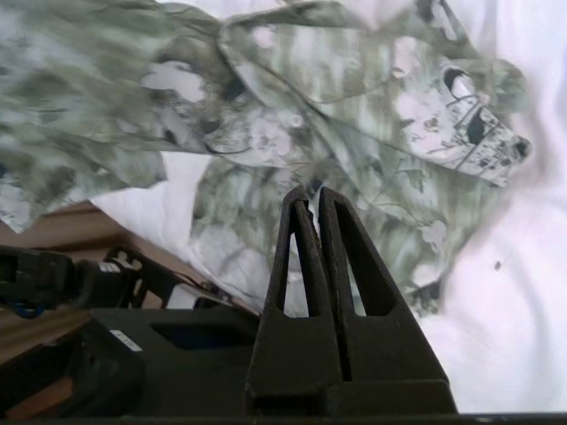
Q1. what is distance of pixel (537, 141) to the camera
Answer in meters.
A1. roughly 0.324 meters

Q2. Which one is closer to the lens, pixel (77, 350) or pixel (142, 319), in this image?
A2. pixel (77, 350)

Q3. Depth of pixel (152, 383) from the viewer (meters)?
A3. roughly 0.320 meters

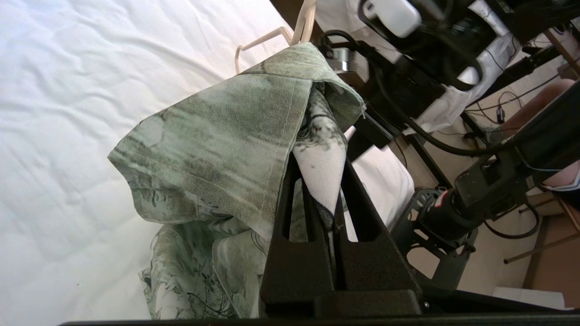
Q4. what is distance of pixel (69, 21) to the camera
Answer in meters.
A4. roughly 0.471 meters

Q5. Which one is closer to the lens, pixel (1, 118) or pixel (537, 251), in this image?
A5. pixel (1, 118)

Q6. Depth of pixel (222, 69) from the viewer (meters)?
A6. roughly 0.557 meters

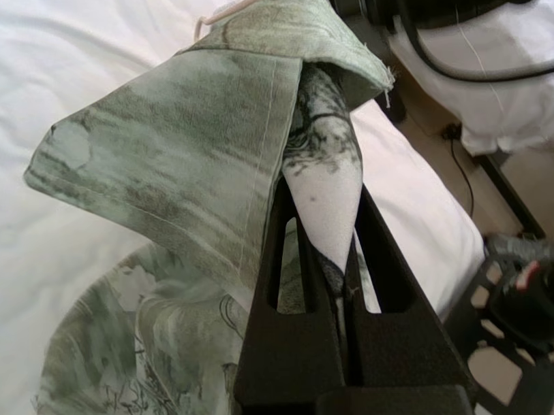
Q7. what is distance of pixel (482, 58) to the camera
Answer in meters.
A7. roughly 1.002 meters

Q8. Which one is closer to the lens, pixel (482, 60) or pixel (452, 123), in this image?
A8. pixel (482, 60)

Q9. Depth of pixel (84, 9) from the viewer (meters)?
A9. roughly 0.497 meters

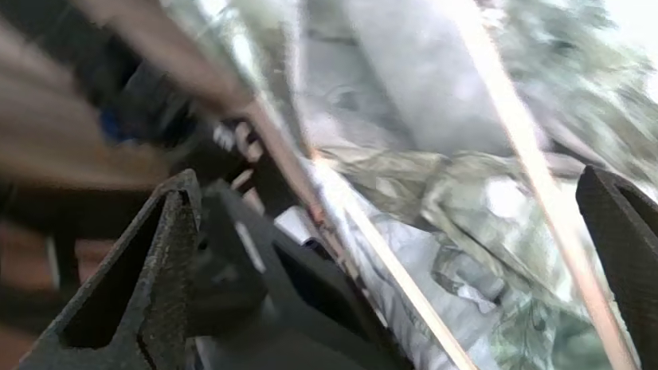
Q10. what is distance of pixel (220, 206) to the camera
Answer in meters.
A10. roughly 0.352 meters

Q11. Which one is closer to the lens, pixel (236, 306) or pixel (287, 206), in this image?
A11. pixel (236, 306)

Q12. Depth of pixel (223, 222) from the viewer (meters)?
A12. roughly 0.342 meters

